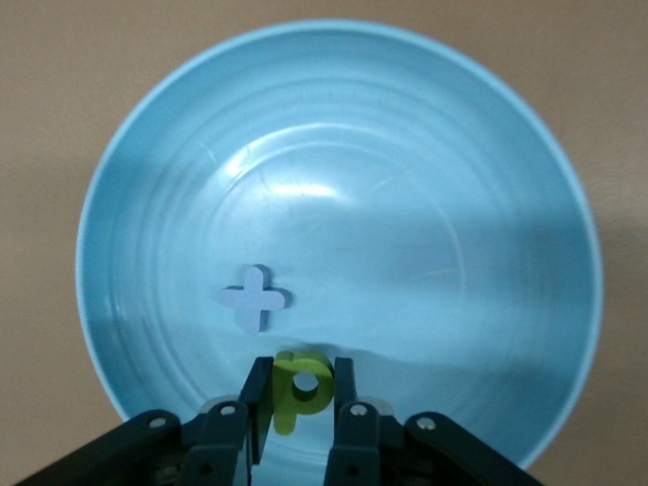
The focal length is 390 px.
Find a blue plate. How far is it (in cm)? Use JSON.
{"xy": [425, 203], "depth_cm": 15.8}
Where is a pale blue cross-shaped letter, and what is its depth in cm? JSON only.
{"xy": [252, 298], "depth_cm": 16.5}
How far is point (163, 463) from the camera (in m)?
0.105
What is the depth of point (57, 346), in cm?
19.7
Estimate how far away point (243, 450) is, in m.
0.100
